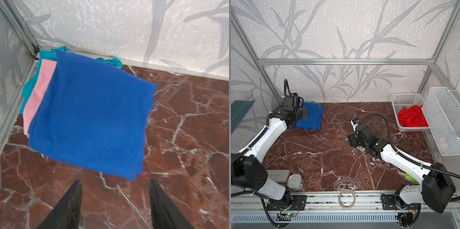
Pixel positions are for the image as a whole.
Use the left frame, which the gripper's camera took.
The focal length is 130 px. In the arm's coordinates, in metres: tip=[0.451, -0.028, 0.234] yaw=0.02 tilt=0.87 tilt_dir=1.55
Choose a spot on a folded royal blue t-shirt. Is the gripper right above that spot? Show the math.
Folded royal blue t-shirt: pixel (91, 119)
Where the gripper would land: (109, 177)
Offset right in the image ≈ -0.040 m
Offset up in the image ≈ 0.108 m
Image right, in the arm's axes = (cos(yaw), sin(yaw)) = (cos(0.02), sin(0.02)) = (1.000, 0.020)
Image up, in the arm's axes = (-sin(yaw), cos(yaw)) = (-0.020, 1.000)
Move = offset right · image right + offset up · image up = -0.040 · (1.000, 0.020) + 0.108 · (-0.020, 1.000) = (-0.042, 0.107) m
New position = tip + move = (0.451, -0.028) + (-0.042, 0.107) = (0.409, 0.079) m
Distance to move = √((-0.042)² + 0.107²) = 0.115 m
Lined up (within 0.02 m)? 0.115 ≥ 0.02, so no
